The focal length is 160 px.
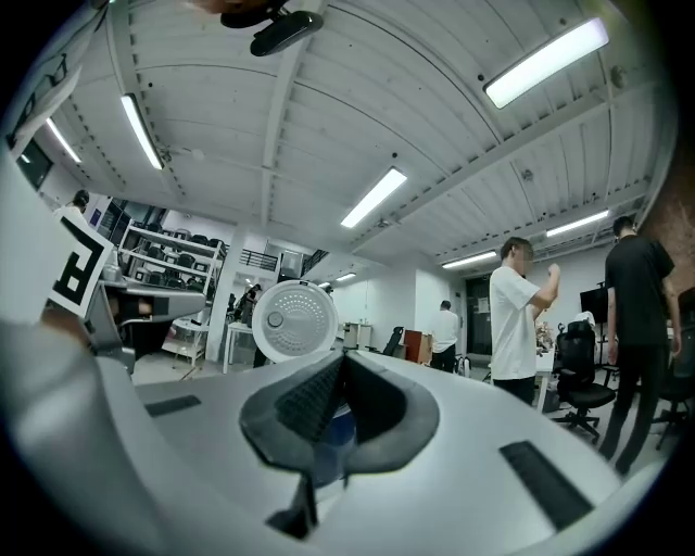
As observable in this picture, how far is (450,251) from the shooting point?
138.15 inches

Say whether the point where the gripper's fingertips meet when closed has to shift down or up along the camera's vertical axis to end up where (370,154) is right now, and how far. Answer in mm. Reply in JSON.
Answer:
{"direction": "up", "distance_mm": 1374}

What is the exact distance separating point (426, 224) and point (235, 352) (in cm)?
418.7

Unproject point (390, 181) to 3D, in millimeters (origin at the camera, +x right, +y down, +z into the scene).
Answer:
(433, -886, 1486)

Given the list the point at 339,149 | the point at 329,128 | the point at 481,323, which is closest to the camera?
the point at 329,128

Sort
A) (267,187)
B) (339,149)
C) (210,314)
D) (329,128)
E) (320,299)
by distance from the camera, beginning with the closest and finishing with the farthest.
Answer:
(320,299)
(329,128)
(339,149)
(267,187)
(210,314)

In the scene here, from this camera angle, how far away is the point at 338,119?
1266mm

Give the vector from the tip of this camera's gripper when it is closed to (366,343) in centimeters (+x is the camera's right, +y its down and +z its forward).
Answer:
(52.0, 185.1, 393.9)

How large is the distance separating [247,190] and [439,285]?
179.25 inches

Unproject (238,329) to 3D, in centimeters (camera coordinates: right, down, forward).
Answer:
(-156.9, 85.2, 204.5)

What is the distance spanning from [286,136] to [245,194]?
144.7 cm

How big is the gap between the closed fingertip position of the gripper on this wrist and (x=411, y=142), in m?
2.016

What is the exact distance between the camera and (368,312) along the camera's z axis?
4.568m

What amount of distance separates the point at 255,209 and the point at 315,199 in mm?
1292

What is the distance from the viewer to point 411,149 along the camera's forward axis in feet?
4.822

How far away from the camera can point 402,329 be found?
291.1 centimetres

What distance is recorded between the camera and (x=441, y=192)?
1.763m

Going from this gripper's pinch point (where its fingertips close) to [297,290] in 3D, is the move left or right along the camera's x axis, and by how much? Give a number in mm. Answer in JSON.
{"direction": "left", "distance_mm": 154}

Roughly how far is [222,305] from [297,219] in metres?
2.153

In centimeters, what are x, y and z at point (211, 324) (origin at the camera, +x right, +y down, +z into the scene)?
(-239.2, 94.3, 233.1)

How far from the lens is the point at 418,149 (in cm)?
144.7

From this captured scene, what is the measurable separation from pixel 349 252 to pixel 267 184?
2337 mm

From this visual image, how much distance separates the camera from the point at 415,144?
1408 millimetres

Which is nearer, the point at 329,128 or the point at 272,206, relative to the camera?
the point at 329,128

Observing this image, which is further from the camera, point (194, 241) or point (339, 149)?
point (194, 241)

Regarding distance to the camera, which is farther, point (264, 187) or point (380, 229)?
point (380, 229)

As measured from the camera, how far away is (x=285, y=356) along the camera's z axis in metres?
0.438
